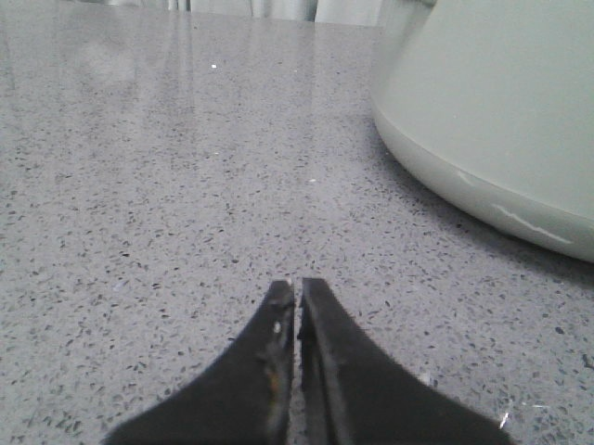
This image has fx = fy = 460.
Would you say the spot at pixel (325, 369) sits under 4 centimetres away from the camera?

no

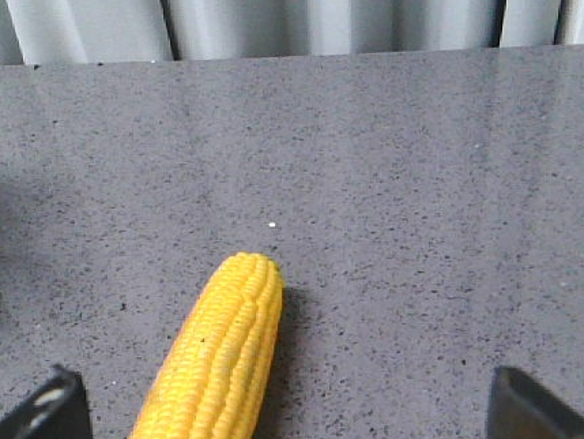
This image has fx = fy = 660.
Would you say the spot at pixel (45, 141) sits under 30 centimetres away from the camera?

no

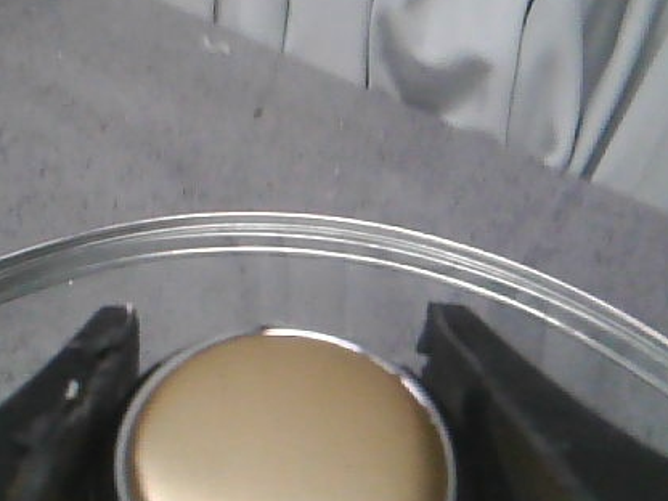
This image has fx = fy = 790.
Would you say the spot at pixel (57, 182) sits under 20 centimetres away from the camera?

no

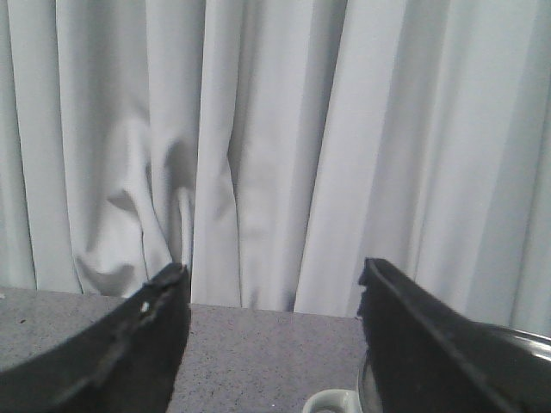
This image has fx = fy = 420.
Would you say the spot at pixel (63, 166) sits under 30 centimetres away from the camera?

no

